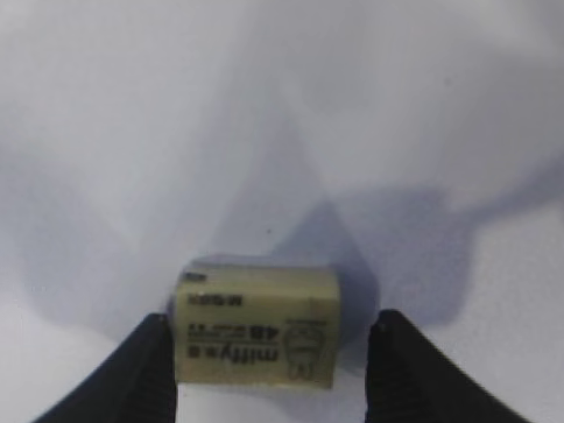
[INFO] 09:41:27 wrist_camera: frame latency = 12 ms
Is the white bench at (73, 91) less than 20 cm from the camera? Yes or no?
yes

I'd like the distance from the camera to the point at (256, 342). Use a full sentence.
The distance from the camera to the point at (256, 342) is 11.2 cm.

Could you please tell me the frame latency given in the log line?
The frame latency given in the log is 12 ms.

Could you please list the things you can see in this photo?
I can see a small yellowish item with dark lettering, two dark gripper fingers and a pale surface with shadows on it.

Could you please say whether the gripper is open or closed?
The gripper is open, with its two fingers apart.

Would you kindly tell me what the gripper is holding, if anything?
Nothing firmly gripped, as far as I can see

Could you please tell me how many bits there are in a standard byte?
Eight bits

